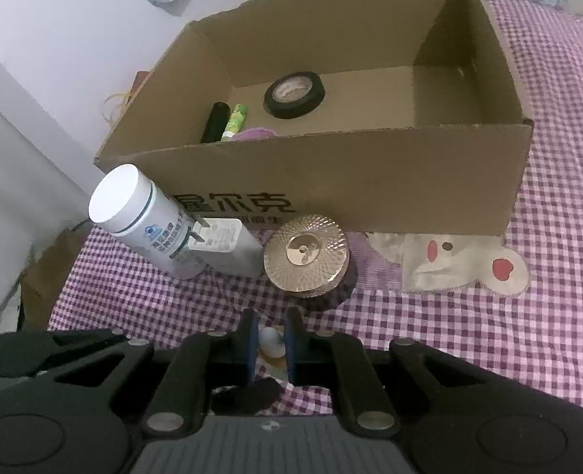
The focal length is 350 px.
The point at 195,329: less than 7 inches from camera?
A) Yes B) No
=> B)
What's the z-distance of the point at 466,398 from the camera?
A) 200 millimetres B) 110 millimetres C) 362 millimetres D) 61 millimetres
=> D)
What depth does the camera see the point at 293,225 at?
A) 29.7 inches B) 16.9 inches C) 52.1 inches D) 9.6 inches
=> D)
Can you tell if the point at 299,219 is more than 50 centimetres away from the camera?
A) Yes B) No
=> B)
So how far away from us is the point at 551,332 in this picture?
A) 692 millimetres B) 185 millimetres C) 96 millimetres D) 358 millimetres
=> B)
